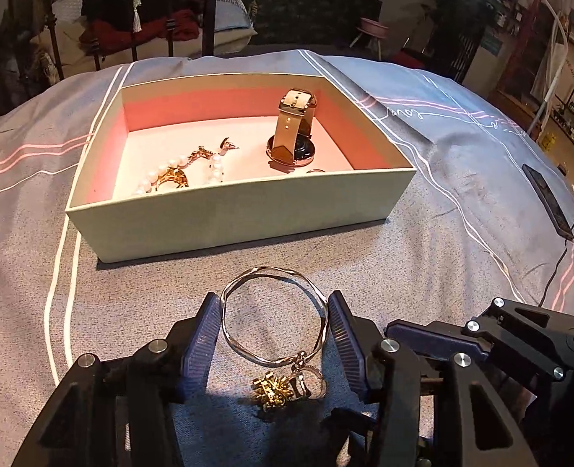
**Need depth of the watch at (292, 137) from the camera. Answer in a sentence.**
The watch at (292, 137) sits 17.1 centimetres from the camera.

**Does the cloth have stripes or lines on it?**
Yes, the cloth has pale and pinkish lines on it.

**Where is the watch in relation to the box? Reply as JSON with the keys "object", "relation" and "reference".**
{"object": "watch", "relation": "in", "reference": "box"}

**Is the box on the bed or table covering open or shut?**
The box is open.

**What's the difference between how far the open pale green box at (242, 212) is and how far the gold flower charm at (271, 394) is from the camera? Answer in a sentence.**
Depth-wise, the open pale green box at (242, 212) exceeds the gold flower charm at (271, 394) by 3.0 centimetres.

